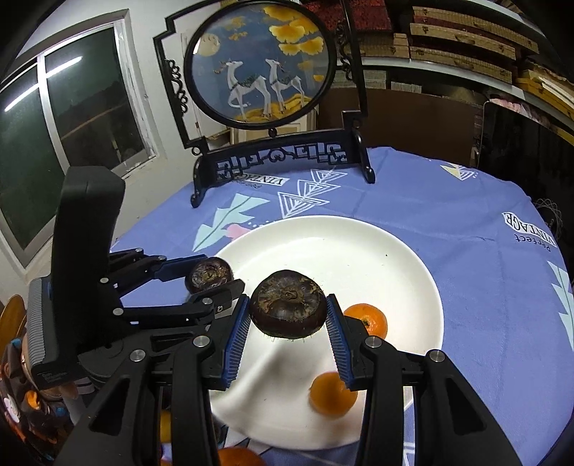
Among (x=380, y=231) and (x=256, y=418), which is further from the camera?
(x=380, y=231)

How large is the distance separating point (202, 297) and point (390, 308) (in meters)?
0.173

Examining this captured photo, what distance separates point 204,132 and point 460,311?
155.9 cm

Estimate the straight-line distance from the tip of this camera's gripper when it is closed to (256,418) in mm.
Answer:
106

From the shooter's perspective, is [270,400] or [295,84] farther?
[295,84]

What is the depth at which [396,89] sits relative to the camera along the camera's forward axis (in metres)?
0.783

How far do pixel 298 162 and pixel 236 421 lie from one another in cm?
46.9

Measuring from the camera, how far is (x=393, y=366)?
60mm

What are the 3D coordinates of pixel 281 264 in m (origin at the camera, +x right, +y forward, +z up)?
(-0.009, 0.266, -0.024)

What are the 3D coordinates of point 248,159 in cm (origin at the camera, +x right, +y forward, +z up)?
(-8.9, 45.6, 18.6)

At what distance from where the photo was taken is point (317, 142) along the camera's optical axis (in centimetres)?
43.0

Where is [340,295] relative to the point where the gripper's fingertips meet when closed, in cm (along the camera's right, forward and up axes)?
(5.4, 9.5, -1.7)

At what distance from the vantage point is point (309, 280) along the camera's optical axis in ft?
0.388

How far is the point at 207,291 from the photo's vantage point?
0.495 ft

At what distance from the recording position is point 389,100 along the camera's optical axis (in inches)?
32.05

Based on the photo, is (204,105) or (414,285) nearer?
(414,285)

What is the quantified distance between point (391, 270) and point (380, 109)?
997 mm

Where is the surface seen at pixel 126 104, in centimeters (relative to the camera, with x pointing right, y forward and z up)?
(-96.7, 84.9, 83.8)

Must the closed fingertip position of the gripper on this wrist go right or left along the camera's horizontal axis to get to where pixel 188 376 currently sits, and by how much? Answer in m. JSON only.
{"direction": "left", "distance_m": 0.032}

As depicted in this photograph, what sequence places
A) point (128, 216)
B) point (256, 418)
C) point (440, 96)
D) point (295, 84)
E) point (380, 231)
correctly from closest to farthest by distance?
point (256, 418) < point (380, 231) < point (295, 84) < point (440, 96) < point (128, 216)

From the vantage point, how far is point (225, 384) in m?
0.061

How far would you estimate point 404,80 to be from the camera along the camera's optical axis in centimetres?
74.7

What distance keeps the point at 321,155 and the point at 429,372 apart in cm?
46.1

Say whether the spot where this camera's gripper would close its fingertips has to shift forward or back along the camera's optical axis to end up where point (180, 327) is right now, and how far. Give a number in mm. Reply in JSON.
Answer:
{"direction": "back", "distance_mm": 22}

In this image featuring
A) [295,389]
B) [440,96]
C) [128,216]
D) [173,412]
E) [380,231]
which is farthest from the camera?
[128,216]

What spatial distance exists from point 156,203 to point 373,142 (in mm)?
1300

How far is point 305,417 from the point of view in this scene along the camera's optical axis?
0.137m
